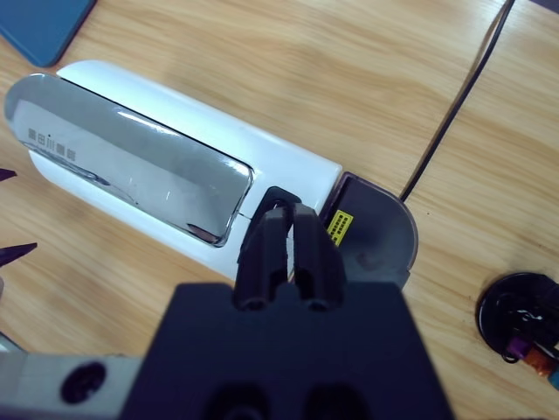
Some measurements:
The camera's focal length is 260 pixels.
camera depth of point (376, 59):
333 mm.
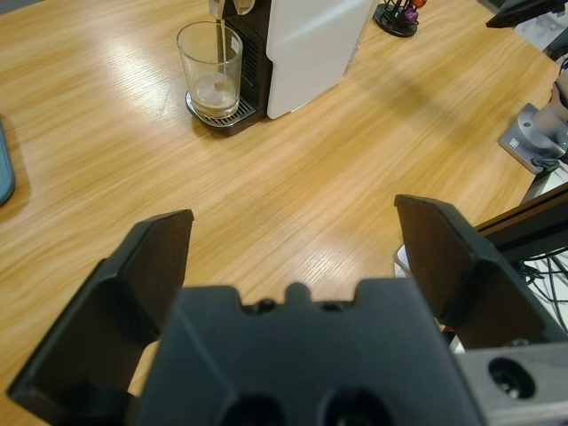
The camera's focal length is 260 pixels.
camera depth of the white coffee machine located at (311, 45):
334 mm.
